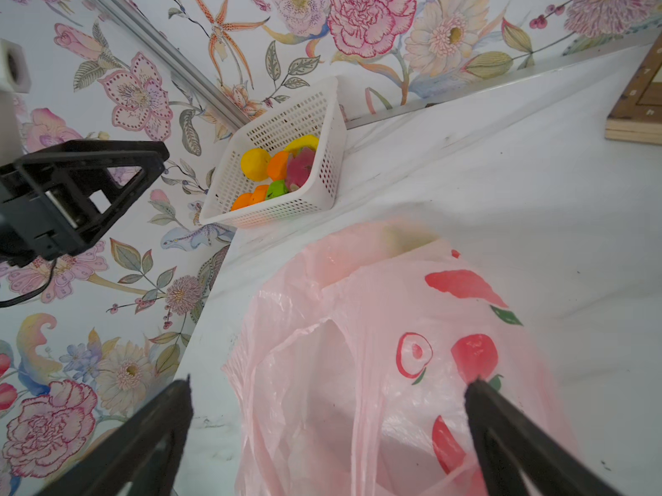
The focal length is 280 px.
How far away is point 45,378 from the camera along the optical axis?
0.53 m

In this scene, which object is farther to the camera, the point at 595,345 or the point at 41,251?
the point at 595,345

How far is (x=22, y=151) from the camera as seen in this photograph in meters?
0.20

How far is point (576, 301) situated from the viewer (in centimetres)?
27.7

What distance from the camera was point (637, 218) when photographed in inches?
10.78

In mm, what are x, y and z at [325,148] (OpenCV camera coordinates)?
(-9, -152, 454)

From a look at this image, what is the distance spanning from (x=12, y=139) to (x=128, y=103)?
1.661 ft

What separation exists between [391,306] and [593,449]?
21.1 centimetres

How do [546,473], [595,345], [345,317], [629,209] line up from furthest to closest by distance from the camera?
[629,209]
[595,345]
[345,317]
[546,473]

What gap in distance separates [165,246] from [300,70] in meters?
0.49

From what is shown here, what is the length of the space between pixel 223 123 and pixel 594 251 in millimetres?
792

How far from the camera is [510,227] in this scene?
13.29 inches

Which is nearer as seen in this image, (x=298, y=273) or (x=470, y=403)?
(x=470, y=403)

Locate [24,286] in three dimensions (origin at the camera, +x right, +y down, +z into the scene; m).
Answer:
(-0.551, 0.065, 0.498)

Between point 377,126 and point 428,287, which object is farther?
point 377,126

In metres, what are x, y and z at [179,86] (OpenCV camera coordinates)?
(-0.368, -0.366, 0.666)

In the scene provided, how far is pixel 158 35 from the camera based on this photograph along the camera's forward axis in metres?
0.60

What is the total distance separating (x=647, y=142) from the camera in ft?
0.95

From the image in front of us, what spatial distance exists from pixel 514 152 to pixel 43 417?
0.90m

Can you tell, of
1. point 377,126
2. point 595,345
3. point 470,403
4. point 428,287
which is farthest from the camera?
point 377,126

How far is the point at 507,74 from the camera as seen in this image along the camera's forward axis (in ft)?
1.46

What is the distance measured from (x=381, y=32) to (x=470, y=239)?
0.35 metres

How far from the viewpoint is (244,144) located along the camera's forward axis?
0.72 meters
